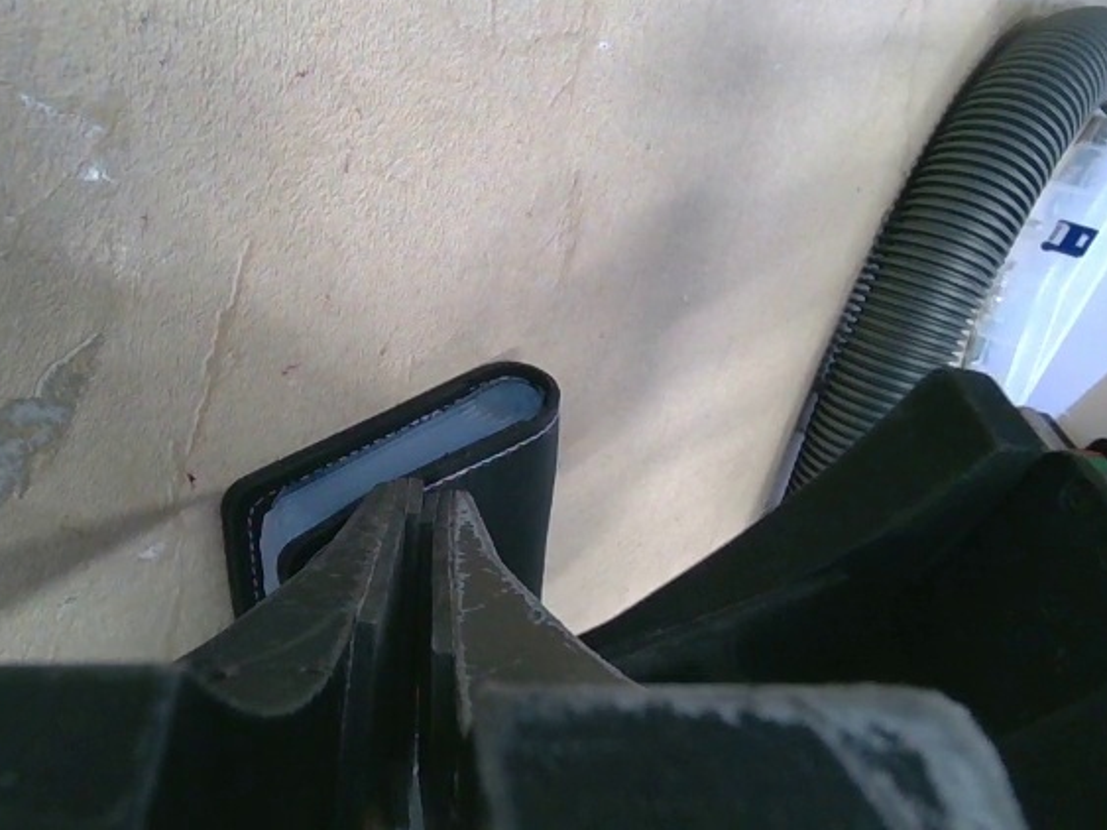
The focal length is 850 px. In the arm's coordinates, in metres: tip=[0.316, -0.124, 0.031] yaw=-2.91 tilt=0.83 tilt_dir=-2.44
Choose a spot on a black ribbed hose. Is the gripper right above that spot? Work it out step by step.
Black ribbed hose: at (1102, 58)
Where the gripper would land: (352, 453)
Error right in the image: about 0.381 m
Error up in the image: about 0.038 m
Image right, in the arm's axes = (cos(yaw), sin(yaw)) = (cos(-2.91), sin(-2.91)) = (-0.973, -0.230)
Image up, in the arm's axes = (-sin(yaw), cos(yaw)) = (0.230, -0.973)
Move = error right * image right + error up * image up = 0.381 * (-0.973, -0.230) + 0.038 * (0.230, -0.973) = (-0.362, -0.125) m
Target = tip + move = (0.316, -0.124) + (-0.362, -0.125) = (-0.046, -0.249) m
Distance to move = sqrt((-0.362)^2 + (-0.125)^2) = 0.383 m
Lined up (within 0.02 m)? 0.383 >= 0.02, so no
